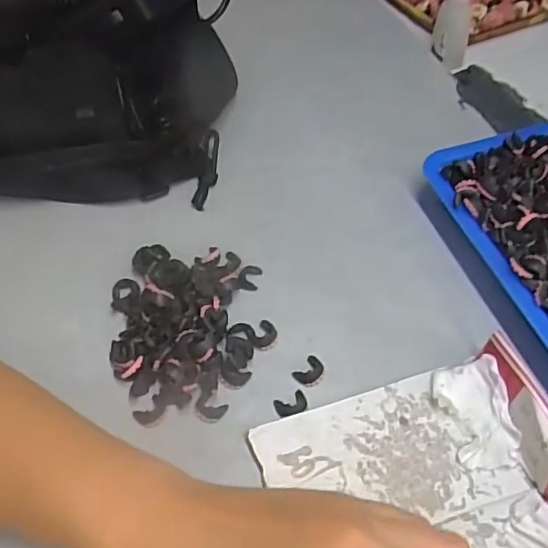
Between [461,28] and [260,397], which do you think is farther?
[461,28]

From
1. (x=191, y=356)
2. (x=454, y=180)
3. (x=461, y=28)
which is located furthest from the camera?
(x=461, y=28)

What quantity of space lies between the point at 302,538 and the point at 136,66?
33.8 cm

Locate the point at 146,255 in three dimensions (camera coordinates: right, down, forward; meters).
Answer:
(-0.074, -0.011, 0.343)

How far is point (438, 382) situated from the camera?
0.958 feet

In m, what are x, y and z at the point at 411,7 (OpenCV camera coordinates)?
(0.126, -0.243, 0.525)

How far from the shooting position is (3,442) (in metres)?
0.253

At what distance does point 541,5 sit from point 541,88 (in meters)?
0.117

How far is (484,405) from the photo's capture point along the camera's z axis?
0.284 metres

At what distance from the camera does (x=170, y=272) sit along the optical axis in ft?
1.103

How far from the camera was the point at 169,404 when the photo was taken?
295 millimetres

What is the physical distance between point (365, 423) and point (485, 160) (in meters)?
0.182

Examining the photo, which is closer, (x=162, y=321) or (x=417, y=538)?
(x=417, y=538)

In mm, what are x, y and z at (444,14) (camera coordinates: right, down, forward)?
(138, -209, 462)

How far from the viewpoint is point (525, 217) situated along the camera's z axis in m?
0.315

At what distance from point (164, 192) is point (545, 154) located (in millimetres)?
246

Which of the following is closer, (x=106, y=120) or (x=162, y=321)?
(x=162, y=321)

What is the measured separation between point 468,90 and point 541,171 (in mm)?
130

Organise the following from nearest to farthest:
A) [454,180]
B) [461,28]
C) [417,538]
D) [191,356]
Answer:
[417,538], [191,356], [454,180], [461,28]

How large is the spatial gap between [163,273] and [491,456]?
19.9 centimetres

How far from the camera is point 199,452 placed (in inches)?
11.12

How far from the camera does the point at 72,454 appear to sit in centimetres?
24.6

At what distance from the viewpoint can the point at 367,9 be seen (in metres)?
0.528
